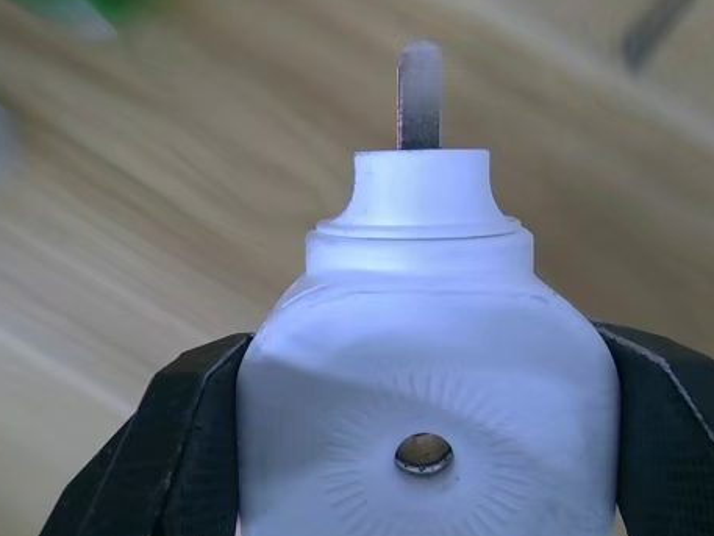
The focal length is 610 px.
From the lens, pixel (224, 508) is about 0.082 metres away.
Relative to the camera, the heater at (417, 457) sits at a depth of 0.089 metres.
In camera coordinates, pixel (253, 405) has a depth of 0.087 metres.
